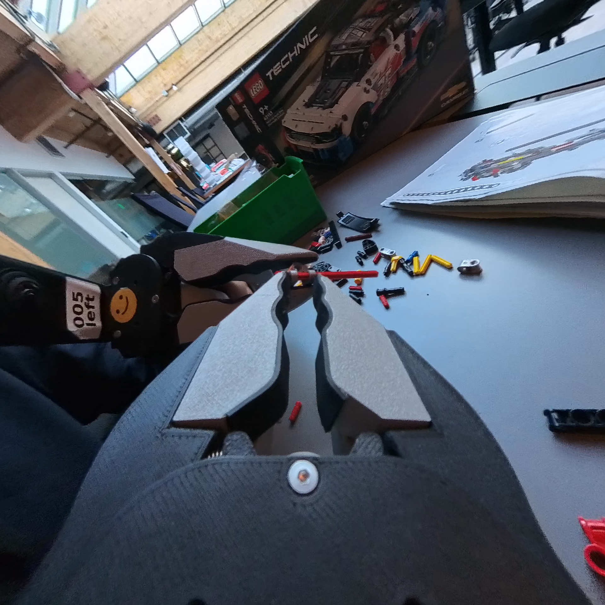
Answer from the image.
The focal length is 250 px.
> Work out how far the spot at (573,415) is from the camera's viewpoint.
110 millimetres
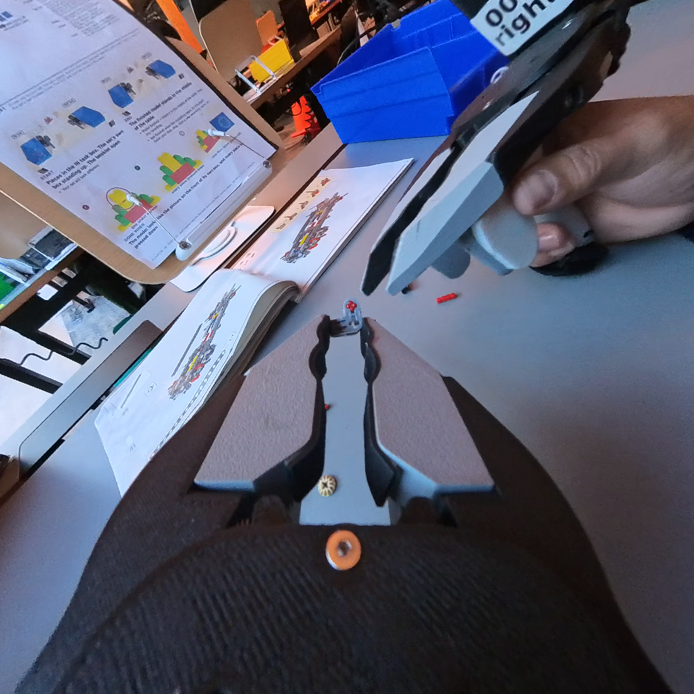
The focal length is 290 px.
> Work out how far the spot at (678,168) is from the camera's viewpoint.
141 millimetres
